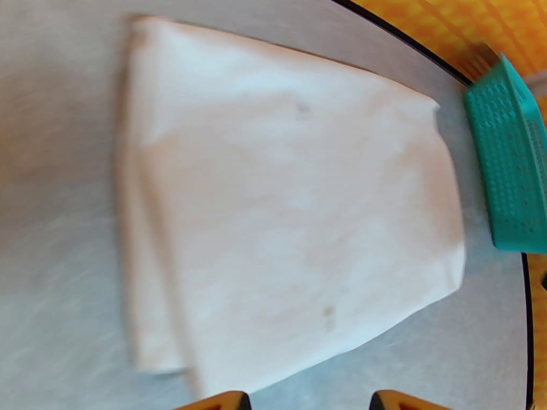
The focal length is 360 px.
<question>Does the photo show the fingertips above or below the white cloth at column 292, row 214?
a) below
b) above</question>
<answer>a</answer>
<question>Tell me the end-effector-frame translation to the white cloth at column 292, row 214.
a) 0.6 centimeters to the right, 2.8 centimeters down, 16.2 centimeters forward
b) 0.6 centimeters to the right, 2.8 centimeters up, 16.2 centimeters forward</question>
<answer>a</answer>
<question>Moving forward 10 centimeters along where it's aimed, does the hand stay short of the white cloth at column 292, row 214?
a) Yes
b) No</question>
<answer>a</answer>
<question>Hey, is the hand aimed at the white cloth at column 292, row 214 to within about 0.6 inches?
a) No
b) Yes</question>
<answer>a</answer>
